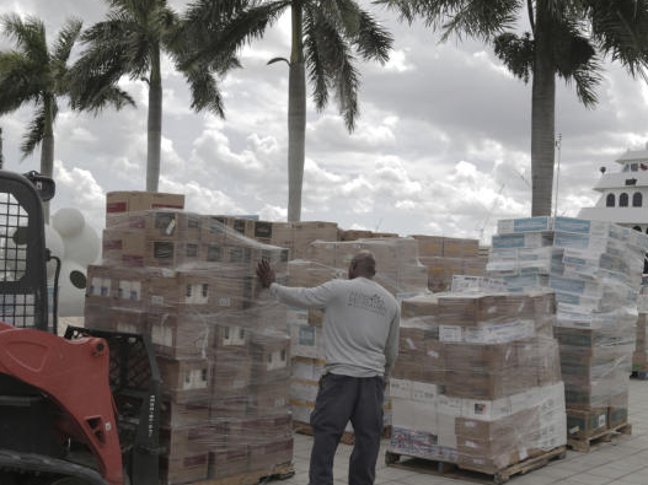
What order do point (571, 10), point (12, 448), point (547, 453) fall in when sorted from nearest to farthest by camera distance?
point (12, 448)
point (547, 453)
point (571, 10)

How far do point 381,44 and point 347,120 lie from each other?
2.16 metres

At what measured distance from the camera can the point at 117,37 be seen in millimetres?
23146

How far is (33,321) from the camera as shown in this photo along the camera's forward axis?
4662mm

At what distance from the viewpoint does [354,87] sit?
19269mm

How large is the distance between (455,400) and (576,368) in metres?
1.91

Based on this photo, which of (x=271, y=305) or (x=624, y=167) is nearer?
(x=271, y=305)

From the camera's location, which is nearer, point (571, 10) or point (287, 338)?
point (287, 338)

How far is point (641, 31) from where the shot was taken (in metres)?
13.2

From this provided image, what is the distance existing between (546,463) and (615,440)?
1430 mm

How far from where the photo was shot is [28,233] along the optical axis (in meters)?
4.62

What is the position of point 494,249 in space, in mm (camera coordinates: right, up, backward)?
(2091, -92, -8979)

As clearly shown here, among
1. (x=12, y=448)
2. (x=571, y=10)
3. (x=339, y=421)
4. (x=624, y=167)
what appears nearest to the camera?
(x=12, y=448)

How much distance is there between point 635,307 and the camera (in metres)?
8.48

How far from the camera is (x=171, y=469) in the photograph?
214 inches

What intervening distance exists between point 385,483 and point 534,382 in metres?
1.63

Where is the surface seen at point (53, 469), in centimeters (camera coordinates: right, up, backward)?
(-152, -129, -450)

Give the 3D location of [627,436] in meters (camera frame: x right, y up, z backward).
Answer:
(3.38, -2.17, -8.11)

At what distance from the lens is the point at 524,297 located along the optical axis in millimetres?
6650

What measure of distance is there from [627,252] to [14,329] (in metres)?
6.87

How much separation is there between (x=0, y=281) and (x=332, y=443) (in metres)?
2.50

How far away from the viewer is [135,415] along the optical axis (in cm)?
564

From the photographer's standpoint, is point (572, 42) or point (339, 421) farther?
point (572, 42)
